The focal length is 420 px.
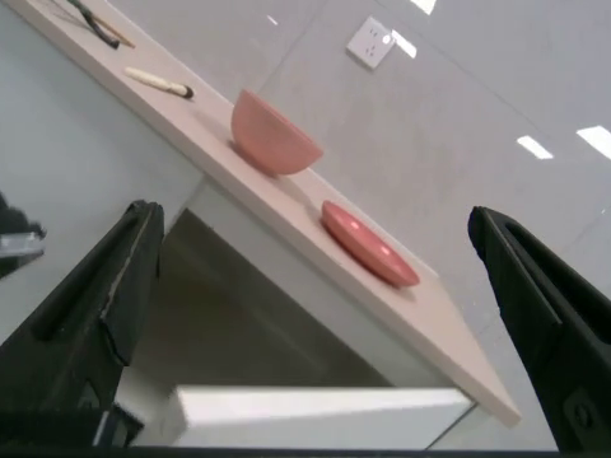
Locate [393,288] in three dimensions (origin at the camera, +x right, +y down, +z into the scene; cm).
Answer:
(11.1, 7.5, 52.9)

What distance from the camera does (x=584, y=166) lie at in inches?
37.27

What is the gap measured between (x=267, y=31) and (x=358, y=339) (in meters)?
0.840

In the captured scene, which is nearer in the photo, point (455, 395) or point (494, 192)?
point (455, 395)

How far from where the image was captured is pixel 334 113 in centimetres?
101.1

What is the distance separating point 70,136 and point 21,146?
2.84 inches

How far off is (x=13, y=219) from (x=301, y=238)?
301 mm

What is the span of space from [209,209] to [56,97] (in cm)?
22.9

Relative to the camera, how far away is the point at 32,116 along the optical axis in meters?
0.483

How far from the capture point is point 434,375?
44.3cm

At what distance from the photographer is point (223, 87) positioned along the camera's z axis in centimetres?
103.7

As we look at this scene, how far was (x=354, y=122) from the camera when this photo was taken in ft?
3.303

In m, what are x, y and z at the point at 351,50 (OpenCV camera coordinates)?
(0.110, -0.427, 0.992)

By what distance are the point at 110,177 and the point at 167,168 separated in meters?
0.075

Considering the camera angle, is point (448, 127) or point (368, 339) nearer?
point (368, 339)

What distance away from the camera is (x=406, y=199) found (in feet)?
3.302

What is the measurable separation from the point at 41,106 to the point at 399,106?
754 millimetres

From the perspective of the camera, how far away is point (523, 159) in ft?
3.161

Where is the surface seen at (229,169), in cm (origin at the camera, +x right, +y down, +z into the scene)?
(-8.4, -6.5, 45.6)

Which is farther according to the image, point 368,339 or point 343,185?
point 343,185

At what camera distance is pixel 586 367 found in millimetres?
79
